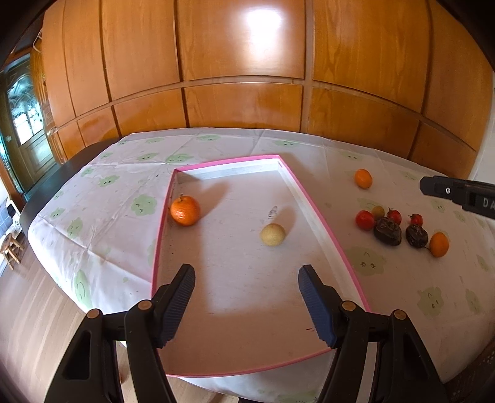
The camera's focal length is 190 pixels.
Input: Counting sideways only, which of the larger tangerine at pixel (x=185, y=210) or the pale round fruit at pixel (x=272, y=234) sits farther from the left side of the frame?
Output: The pale round fruit.
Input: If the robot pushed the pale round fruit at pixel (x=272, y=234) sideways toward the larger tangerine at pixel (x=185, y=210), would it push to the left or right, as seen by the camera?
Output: Left.
